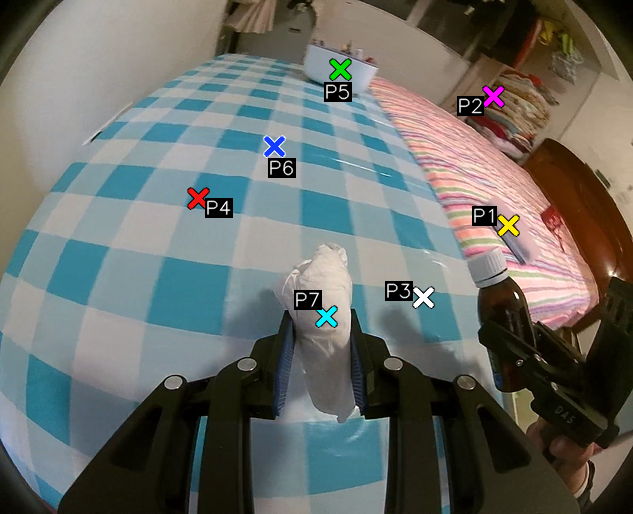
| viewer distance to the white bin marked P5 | 50 cm |
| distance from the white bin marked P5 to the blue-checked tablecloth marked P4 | 56 cm |
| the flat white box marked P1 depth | 35 cm |
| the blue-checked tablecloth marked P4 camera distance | 21 cm |
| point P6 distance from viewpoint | 30 cm |
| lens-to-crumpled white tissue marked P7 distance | 10 cm |
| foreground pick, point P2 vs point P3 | point P3 |
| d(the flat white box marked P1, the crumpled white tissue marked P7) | 45 cm |
